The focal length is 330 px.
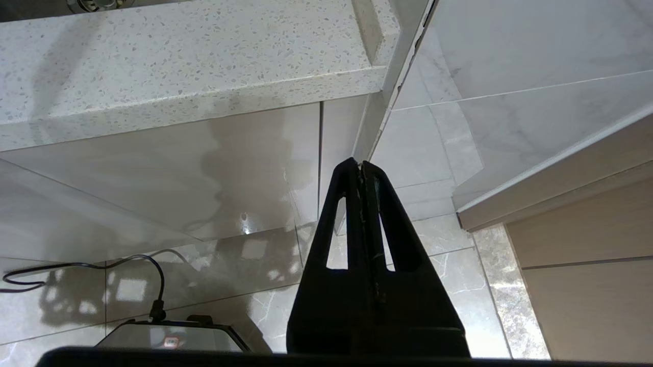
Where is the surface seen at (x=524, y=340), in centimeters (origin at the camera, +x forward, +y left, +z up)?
(93.5, -55.7, -44.4)

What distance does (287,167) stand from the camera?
0.52 meters

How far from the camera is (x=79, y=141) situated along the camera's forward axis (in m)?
0.33

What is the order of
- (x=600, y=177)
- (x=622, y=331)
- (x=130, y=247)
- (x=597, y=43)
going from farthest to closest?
(x=130, y=247), (x=622, y=331), (x=600, y=177), (x=597, y=43)

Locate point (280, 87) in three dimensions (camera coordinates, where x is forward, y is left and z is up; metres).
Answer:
(0.280, 0.041, 0.083)

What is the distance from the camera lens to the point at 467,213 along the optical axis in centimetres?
95.0

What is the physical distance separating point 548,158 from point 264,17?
0.59 metres

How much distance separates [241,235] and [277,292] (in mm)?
203

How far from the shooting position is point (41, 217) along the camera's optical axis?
1.707 ft

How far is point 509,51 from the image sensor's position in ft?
0.87

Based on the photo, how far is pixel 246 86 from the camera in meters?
0.27

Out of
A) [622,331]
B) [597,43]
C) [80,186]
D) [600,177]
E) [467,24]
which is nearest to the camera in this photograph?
[467,24]

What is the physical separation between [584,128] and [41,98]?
2.143 feet

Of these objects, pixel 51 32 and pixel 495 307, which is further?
pixel 495 307

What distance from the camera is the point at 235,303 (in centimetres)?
95.9

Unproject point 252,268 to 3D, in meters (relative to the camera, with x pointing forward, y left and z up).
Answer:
(0.978, 0.226, -0.249)

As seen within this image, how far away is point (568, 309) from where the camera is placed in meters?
0.84

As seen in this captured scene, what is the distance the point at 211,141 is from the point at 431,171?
1.183 ft

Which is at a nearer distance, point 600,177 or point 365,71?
point 365,71

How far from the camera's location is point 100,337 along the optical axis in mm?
949

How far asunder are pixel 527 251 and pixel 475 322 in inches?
9.89

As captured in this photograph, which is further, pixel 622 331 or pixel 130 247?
pixel 130 247

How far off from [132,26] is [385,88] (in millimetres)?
230
